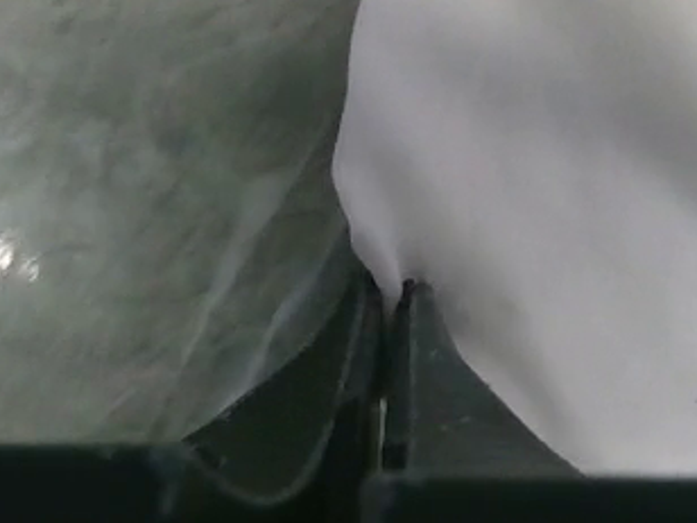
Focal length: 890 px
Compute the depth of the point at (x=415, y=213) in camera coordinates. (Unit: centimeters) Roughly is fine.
15 cm
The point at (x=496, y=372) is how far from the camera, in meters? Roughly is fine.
0.16 m
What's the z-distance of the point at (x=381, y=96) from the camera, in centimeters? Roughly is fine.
14 cm
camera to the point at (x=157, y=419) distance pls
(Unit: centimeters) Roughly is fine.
15 cm
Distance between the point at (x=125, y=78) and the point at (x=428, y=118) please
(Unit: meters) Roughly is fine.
0.05 m
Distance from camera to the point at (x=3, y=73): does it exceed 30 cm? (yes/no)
no
